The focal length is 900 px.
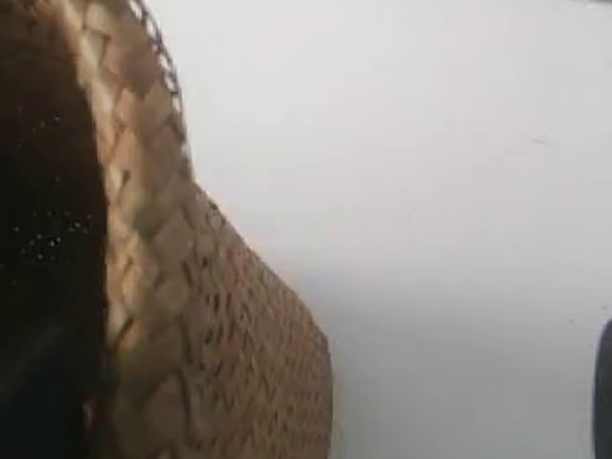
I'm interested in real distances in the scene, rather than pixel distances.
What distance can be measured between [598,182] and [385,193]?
8.9 cm

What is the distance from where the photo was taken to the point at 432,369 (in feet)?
1.17

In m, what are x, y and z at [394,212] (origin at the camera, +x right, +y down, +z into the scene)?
(0.038, -0.007, 0.385)

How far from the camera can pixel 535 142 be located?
387 mm

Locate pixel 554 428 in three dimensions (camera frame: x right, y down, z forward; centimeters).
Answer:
(9.2, 7.3, 34.0)

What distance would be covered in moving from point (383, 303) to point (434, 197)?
52mm

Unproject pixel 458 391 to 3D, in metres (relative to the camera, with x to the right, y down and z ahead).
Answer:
(0.058, 0.062, 0.351)

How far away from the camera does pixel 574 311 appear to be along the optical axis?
1.166 ft

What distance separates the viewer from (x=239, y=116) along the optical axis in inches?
16.36

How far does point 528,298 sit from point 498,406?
0.146 feet

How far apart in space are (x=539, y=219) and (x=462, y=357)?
6.7cm

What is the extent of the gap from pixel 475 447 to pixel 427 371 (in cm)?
3.3

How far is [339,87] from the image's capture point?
0.41m

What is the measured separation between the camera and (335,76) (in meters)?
0.42

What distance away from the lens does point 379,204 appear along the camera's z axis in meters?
0.39

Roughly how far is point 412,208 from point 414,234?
0.039ft

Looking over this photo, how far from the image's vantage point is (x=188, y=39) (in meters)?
0.44

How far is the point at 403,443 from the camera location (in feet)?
1.14
